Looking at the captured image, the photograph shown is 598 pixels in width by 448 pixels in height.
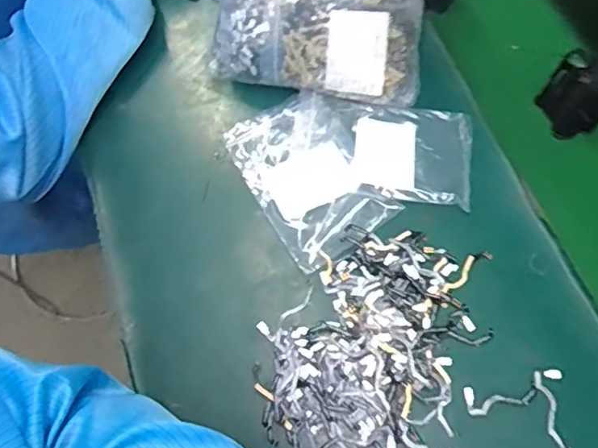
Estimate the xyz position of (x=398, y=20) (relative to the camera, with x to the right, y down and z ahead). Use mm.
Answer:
(82, -168, 440)

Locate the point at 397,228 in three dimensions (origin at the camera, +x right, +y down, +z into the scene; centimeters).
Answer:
(7.7, 0.3, 43.0)

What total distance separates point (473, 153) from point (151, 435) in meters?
0.323

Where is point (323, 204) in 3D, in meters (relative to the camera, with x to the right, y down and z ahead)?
(0.020, -0.017, 0.448)

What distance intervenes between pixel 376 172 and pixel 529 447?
0.226 meters

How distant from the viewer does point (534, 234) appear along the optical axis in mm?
428

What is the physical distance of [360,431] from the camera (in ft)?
1.256

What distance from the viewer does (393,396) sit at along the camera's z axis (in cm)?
38.9

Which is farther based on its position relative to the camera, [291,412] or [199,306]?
[199,306]

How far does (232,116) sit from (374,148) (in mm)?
131

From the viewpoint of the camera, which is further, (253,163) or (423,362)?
(253,163)

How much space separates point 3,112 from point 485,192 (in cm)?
38.7

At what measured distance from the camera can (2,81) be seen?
1.402ft

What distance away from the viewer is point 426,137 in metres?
0.463

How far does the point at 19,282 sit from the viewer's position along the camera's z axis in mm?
1072

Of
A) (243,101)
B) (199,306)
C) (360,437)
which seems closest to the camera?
(360,437)

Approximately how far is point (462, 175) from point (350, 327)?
156 millimetres

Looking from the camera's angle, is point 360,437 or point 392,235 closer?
point 360,437

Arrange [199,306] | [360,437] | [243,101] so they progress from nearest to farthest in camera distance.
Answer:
[360,437] → [199,306] → [243,101]

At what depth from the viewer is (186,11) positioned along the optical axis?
0.527 metres

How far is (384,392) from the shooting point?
389 millimetres

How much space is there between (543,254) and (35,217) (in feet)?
2.037

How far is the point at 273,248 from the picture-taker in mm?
440
